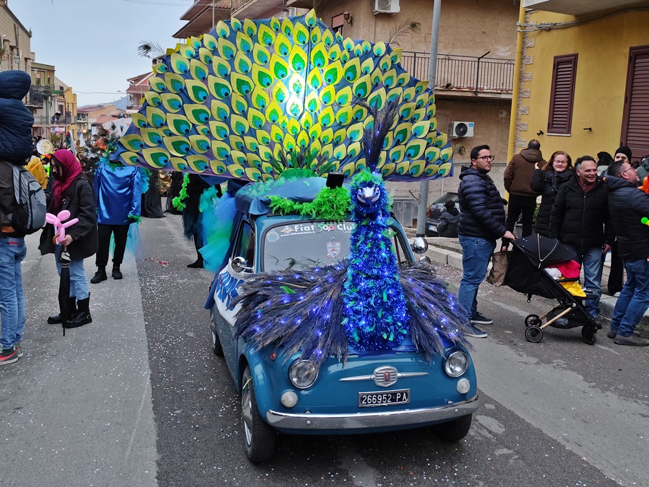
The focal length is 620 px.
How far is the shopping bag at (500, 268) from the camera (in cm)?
728.1
